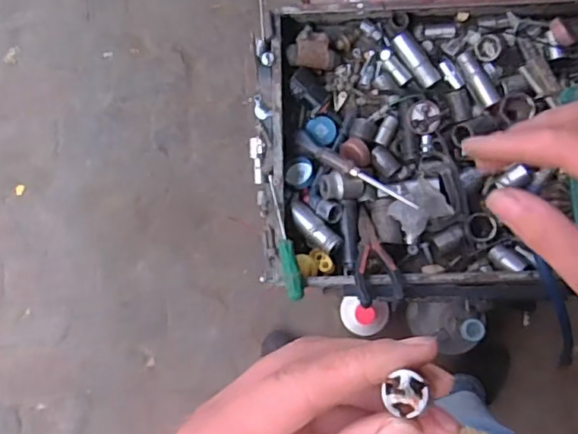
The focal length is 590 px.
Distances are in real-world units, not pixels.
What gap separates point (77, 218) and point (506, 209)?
132.6 centimetres

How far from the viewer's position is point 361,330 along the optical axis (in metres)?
1.146

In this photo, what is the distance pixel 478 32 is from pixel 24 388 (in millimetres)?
1277

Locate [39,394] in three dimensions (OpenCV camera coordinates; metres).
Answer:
(-0.594, 0.423, 1.412)

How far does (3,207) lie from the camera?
1.483 metres

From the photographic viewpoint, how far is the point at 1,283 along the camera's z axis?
1465mm

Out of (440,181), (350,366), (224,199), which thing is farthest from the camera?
(224,199)

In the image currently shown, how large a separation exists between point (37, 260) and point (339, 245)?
1015 millimetres

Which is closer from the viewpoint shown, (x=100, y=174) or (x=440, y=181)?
(x=440, y=181)

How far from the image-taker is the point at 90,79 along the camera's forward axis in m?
1.494

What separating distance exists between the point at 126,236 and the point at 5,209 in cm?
32.3

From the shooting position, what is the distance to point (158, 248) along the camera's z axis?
1430 millimetres

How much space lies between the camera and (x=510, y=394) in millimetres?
1337

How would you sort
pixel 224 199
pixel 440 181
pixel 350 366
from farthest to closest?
pixel 224 199 > pixel 440 181 > pixel 350 366

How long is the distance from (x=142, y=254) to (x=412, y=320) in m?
0.663

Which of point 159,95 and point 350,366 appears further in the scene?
point 159,95

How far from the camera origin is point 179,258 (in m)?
1.424

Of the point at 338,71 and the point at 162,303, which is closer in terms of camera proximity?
the point at 338,71

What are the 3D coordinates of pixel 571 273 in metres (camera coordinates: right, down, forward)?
(0.126, 0.025, 0.264)

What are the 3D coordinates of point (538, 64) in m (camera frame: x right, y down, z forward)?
(0.288, -0.175, 0.680)

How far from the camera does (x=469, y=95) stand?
72.6cm

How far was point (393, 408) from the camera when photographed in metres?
0.191

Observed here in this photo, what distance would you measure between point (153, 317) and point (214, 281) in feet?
0.586
